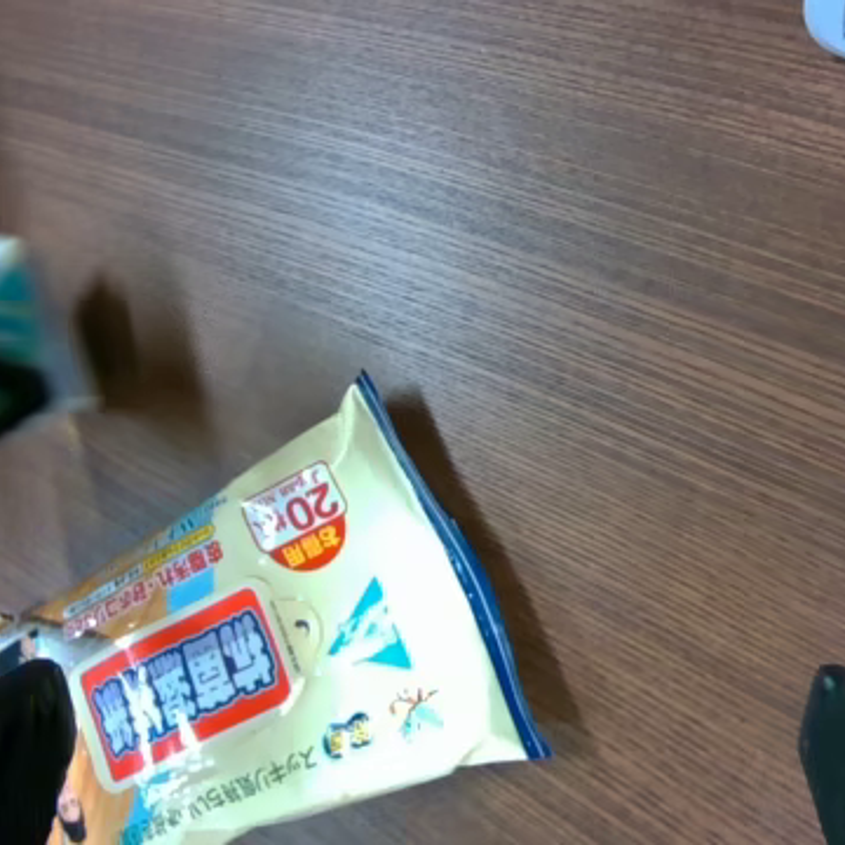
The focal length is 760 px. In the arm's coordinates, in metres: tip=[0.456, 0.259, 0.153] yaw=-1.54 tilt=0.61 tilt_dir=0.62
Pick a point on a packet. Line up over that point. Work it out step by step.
Packet: pixel (280, 649)
Spot straight below the gripper: (619, 560)
Gap right in the picture ≈ -0.114 m
Gap up in the picture ≈ -0.035 m
Picture right, in the arm's axes = (cos(yaw), sin(yaw)) = (cos(-1.54), sin(-1.54)) = (0.031, -1.000)
Picture up, in the arm's axes = (-sin(yaw), cos(yaw)) = (1.000, 0.031)
Move = gap right × picture right + gap up × picture up = -0.114 × (0.031, -1.000) + (-0.035) × (1.000, 0.031) = (-0.039, 0.113) m
Target = tip + move = (0.456, 0.259) + (-0.039, 0.113) = (0.417, 0.372) m
Distance to move = √((-0.039)² + 0.113²) = 0.120 m
Lined up before the move (within 0.02 m)? 0.120 ≥ 0.02, so no
